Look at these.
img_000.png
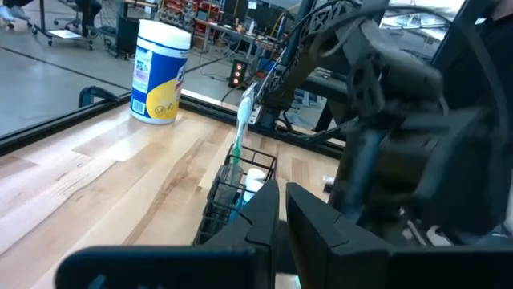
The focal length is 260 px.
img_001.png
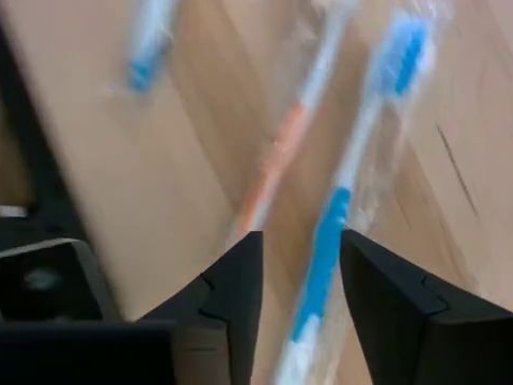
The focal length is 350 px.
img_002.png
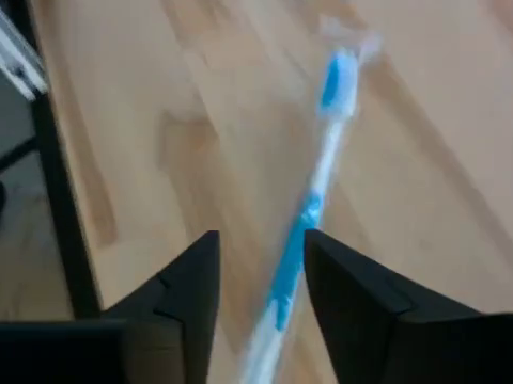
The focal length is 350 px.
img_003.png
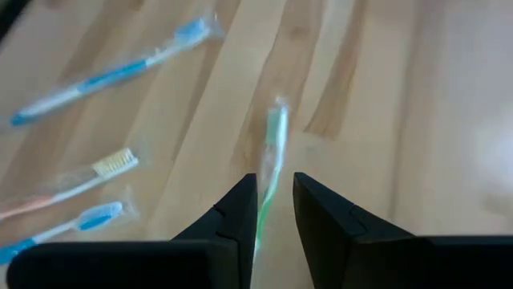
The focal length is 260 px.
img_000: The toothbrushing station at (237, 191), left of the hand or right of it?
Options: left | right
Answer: left
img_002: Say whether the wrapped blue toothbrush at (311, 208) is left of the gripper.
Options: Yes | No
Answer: No
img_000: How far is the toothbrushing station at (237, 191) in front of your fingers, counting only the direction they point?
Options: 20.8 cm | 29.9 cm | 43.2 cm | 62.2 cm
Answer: 20.8 cm
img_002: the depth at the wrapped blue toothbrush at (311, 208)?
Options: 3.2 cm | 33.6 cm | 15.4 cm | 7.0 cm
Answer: 15.4 cm
